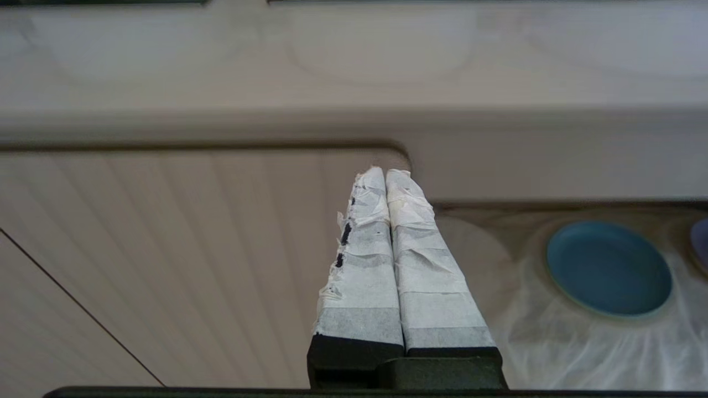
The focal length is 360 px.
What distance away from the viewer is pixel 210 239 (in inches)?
13.62

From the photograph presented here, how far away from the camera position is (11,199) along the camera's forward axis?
1.020ft

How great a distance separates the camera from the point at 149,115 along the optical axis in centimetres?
26.0

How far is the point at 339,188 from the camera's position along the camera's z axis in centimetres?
30.3

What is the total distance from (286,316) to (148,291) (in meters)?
0.162

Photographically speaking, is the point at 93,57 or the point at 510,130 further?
the point at 93,57

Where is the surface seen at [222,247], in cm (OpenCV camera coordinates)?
(-13.2, 4.4, 35.4)

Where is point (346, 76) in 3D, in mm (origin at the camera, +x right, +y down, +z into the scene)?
(-7, -105, 296)

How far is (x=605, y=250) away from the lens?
2.200ft

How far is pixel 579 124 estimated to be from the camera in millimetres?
266

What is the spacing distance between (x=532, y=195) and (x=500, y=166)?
5.4 cm

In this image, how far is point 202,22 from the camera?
0.405 meters

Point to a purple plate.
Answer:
(700, 243)

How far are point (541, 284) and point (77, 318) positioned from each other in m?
0.712

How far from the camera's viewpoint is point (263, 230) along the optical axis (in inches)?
13.29

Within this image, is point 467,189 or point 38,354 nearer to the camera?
point 467,189

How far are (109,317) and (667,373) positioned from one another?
2.813 ft

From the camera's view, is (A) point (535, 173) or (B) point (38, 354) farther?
(B) point (38, 354)
